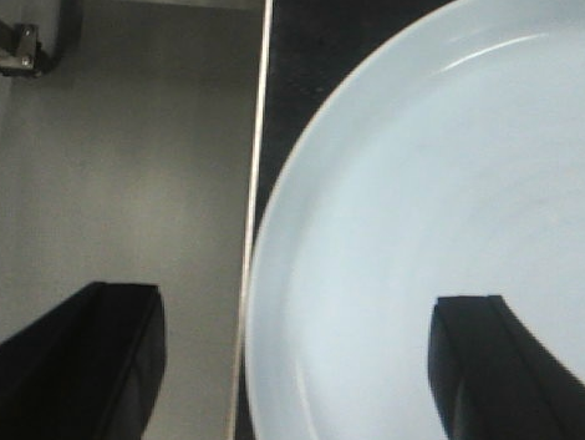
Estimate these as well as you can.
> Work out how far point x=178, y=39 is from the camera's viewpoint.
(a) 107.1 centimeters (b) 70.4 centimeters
(a)
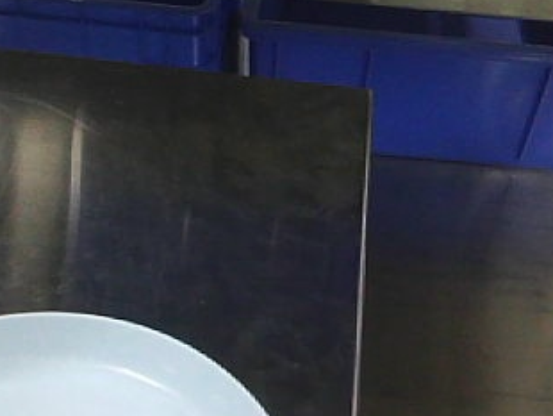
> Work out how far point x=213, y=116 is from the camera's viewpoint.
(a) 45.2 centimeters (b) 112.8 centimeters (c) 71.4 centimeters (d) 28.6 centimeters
(a)
